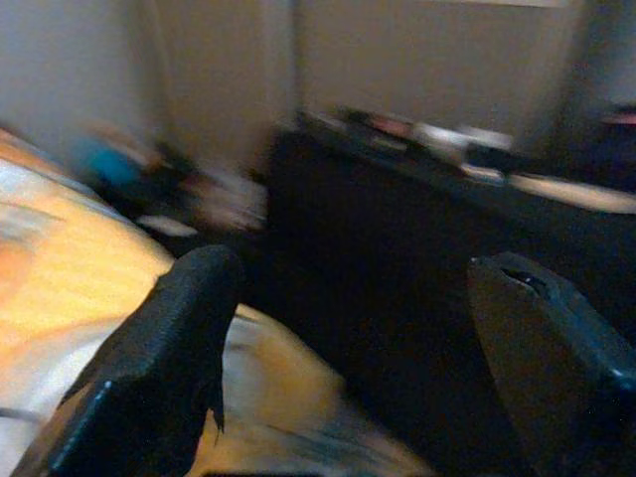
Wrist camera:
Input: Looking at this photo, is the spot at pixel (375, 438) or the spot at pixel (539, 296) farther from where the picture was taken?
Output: spot at pixel (375, 438)
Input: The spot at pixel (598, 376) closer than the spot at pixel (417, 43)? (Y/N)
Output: Y.
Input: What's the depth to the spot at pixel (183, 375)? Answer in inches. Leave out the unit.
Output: 2.7
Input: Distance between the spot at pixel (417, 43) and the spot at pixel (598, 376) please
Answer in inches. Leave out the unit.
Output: 32.9
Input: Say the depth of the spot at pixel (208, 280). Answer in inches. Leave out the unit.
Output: 3.2
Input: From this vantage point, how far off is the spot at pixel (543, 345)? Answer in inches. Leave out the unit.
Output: 2.8
